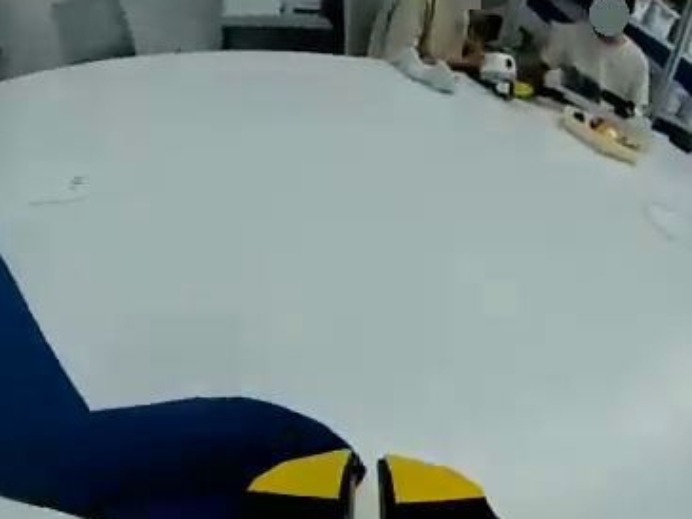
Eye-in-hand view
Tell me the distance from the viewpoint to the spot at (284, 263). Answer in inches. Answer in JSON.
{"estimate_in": 11}
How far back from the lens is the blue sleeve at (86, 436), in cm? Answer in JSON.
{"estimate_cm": 16}
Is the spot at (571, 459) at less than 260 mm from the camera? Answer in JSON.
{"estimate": true}
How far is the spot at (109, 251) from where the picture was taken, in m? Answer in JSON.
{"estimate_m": 0.27}
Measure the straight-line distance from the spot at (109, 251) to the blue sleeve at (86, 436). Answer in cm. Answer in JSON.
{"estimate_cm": 15}
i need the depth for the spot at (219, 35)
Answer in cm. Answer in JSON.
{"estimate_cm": 161}
